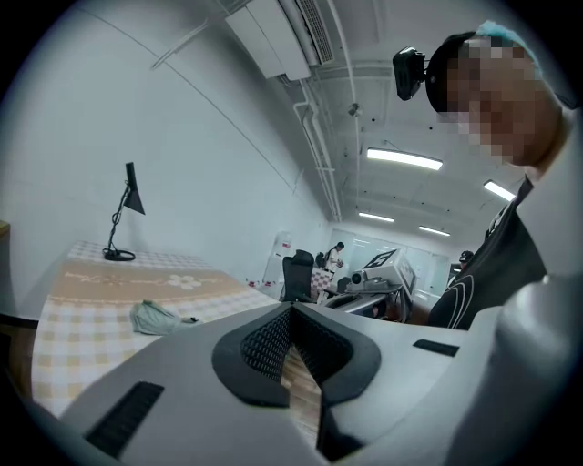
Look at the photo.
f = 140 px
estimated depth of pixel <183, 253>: 3.4 feet
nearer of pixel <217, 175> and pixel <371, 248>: pixel <217, 175>
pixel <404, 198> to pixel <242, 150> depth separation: 8.0 feet
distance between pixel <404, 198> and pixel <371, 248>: 6.9 feet
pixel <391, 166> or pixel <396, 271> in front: pixel <396, 271>
